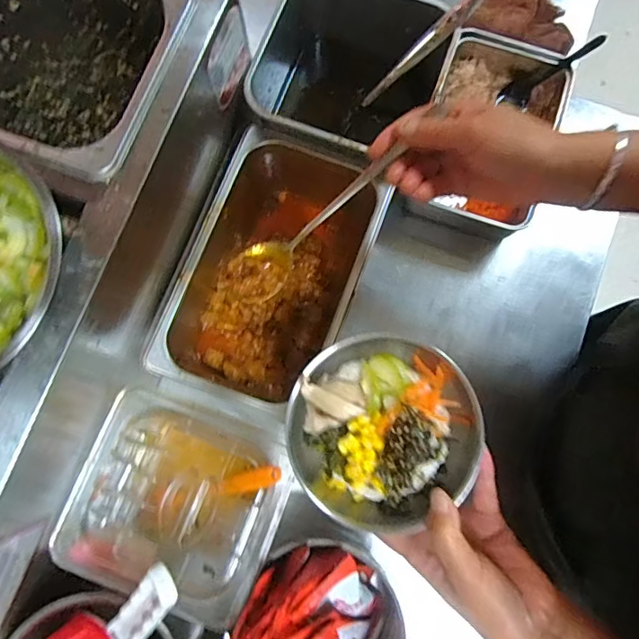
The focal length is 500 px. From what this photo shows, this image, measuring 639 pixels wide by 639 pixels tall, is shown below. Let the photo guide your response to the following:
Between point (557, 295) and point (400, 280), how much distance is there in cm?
17.9

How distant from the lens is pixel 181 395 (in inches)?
18.34

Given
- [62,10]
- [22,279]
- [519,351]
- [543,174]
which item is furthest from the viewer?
[519,351]

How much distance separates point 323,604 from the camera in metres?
0.440

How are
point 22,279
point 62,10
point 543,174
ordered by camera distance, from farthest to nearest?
point 62,10 → point 22,279 → point 543,174

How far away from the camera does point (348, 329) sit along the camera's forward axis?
0.550 metres

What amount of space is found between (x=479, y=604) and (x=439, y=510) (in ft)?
0.195

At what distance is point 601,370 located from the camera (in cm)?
43.4

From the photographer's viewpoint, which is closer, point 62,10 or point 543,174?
point 543,174

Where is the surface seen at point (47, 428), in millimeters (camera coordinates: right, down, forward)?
(-234, 93, 445)

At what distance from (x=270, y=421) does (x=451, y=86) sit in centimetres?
43.2

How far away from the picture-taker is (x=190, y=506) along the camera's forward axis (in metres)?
0.437

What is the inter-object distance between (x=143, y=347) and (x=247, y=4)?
0.470 meters

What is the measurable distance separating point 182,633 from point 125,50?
0.498m

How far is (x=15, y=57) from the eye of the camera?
0.421 metres

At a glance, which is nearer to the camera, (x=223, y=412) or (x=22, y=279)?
(x=22, y=279)

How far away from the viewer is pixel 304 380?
0.373 metres

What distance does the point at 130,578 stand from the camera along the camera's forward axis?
42.6cm

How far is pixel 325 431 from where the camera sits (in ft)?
1.204

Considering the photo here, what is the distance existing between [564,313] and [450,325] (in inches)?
5.15

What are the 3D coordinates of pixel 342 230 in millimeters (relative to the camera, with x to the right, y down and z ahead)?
(27, -100, 556)

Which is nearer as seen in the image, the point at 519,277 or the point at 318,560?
the point at 318,560

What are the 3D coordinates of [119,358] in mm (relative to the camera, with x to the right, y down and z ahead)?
(-184, 35, 473)
